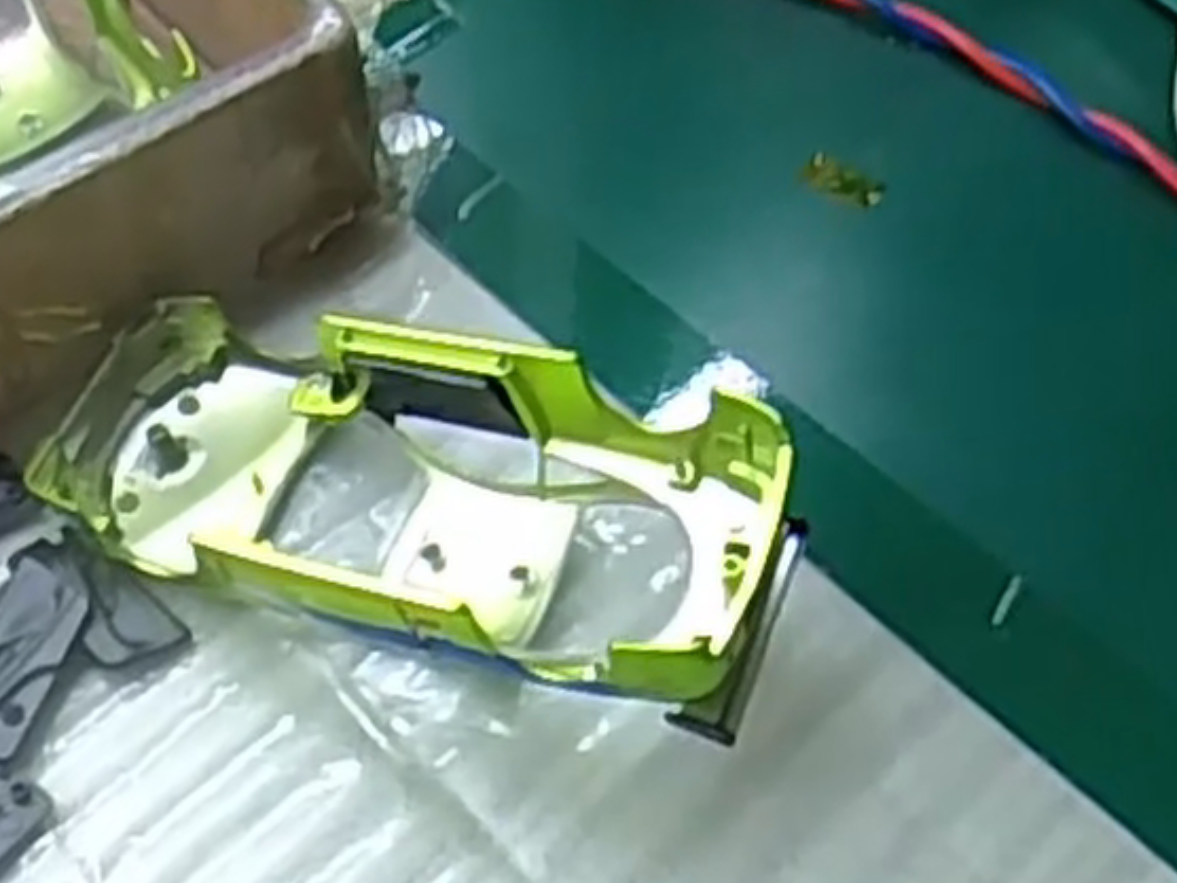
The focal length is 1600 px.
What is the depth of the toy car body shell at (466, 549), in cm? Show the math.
Edge pixels: (81, 390), (785, 596)
Real size ≈ 13.0 cm
Size in pixels = √((785 - 81)² + (596 - 390)²) = 734 px
Depth = focal length × real size / size in pixels = 1600 × 13.0 / 734 = 28.3 cm
